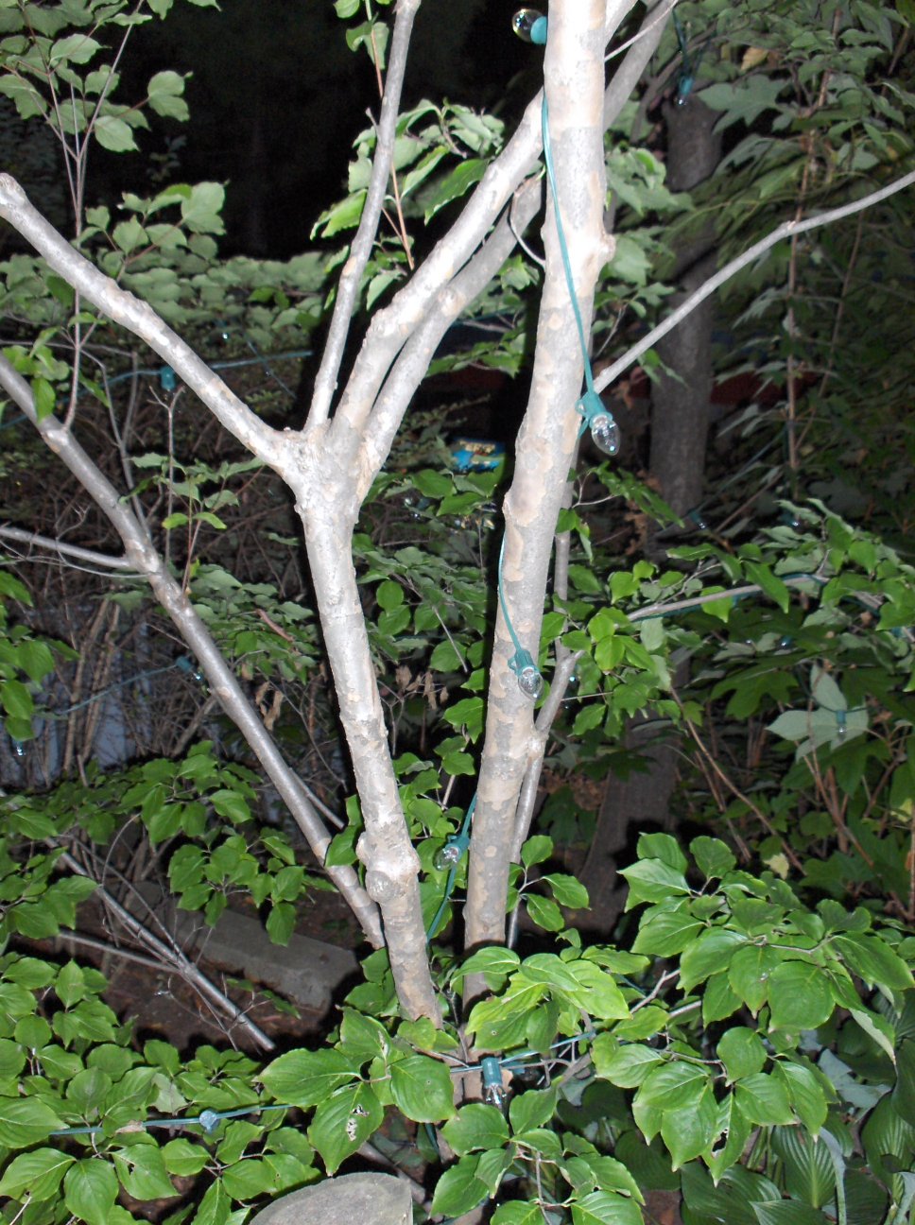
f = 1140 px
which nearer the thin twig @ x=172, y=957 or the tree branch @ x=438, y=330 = tree branch
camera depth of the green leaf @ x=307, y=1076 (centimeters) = 112.6
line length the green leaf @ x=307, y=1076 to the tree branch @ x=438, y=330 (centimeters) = 74.2
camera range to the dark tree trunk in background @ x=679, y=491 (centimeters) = 270.3
